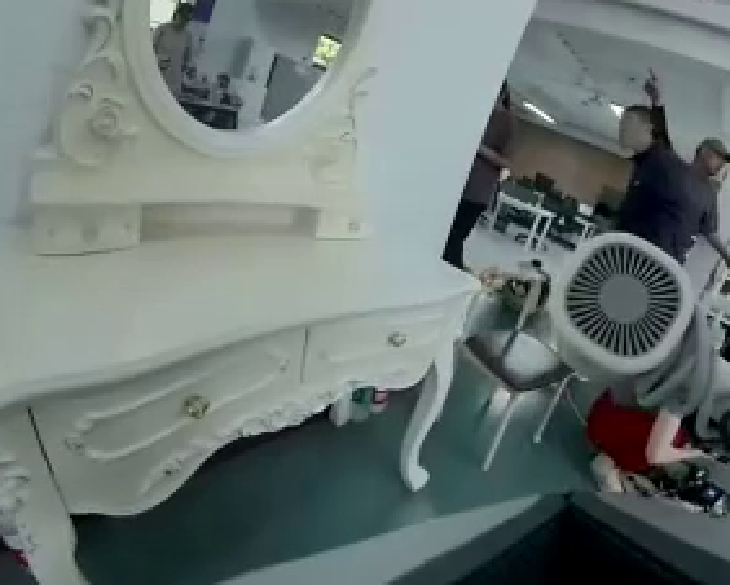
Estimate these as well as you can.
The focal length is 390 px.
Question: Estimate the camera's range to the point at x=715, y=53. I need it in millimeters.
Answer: Around 1815 mm

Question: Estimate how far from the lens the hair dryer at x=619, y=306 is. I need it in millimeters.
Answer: Around 164 mm

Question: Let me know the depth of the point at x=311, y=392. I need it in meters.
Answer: Around 0.773 m

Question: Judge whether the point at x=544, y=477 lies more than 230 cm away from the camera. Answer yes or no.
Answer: No

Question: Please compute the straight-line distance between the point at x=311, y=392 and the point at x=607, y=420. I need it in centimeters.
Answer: Around 124.1 cm

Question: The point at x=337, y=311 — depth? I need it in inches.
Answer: Around 27.9 in

